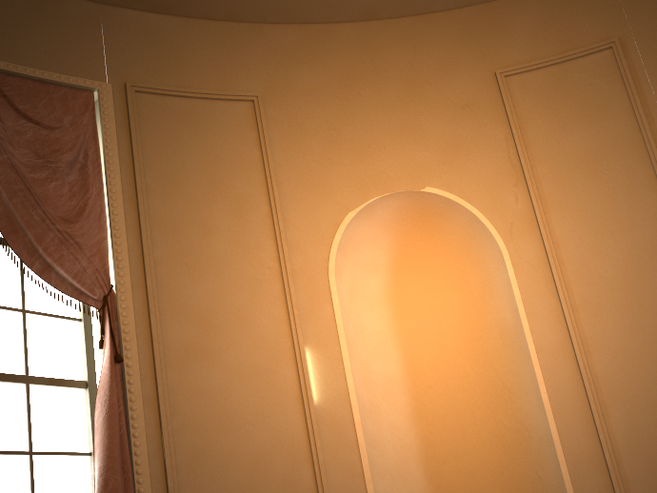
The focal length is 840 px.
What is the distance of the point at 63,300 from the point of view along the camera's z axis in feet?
12.3

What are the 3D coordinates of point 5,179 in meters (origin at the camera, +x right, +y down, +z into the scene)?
(-1.38, -0.28, 3.79)

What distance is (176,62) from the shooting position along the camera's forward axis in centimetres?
456

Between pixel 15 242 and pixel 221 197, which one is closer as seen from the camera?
pixel 15 242

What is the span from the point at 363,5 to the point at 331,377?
7.06 ft

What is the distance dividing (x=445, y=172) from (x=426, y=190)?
154 millimetres

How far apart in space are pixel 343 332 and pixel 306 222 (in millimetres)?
620

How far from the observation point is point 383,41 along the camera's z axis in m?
4.91

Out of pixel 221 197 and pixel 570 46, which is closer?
pixel 221 197

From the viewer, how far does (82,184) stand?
4.01 m

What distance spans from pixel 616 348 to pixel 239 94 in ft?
7.73

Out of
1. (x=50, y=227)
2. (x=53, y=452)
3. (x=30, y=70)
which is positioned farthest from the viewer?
(x=30, y=70)

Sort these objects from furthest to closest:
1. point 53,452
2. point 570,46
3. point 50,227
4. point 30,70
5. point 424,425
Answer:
point 570,46, point 424,425, point 30,70, point 50,227, point 53,452

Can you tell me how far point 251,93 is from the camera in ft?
15.1

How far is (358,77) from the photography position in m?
4.80

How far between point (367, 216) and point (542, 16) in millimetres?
1583

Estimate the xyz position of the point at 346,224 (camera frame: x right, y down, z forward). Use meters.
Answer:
(0.09, -0.12, 4.40)

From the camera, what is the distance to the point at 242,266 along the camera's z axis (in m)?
4.16

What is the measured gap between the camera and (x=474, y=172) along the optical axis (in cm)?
455

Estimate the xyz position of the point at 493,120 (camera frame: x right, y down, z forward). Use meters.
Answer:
(0.92, -0.70, 4.67)

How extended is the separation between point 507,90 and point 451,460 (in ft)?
6.76

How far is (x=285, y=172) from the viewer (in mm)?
4462

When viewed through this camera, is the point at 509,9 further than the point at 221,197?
Yes
